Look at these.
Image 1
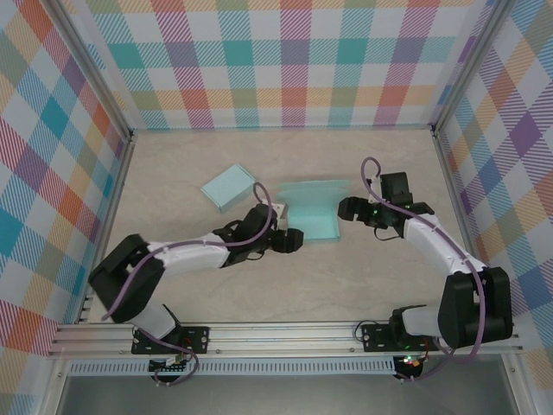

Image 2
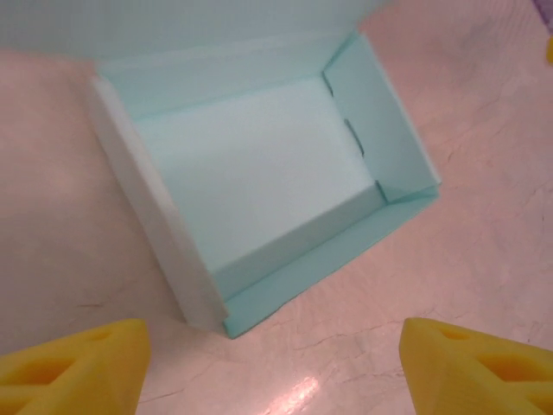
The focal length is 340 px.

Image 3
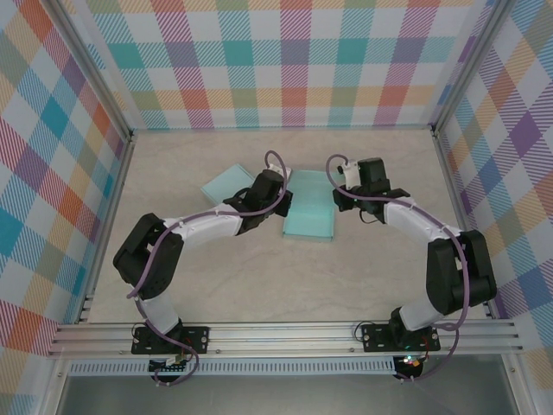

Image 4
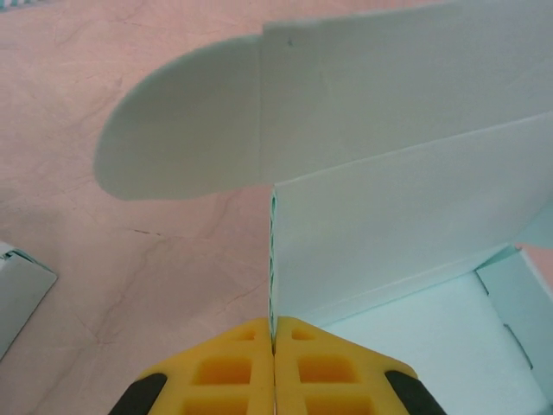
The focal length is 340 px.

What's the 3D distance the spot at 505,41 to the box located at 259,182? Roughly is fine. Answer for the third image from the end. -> Close to 0.36 metres.
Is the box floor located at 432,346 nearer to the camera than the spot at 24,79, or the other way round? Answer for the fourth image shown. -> The box floor located at 432,346 is closer to the camera.
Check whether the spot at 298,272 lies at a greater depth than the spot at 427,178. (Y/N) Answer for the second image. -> N.
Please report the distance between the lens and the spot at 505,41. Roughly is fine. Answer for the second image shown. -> The depth is 0.37 metres.
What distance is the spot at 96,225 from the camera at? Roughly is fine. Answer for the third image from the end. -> I'd say 0.15 metres.
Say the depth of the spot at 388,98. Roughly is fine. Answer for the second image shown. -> Approximately 0.20 metres.
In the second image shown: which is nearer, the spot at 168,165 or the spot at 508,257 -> Pretty sure it's the spot at 168,165.
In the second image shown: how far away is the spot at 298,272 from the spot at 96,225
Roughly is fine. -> They're about 0.10 metres apart.
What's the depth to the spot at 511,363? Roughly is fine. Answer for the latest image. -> About 0.19 metres from the camera.
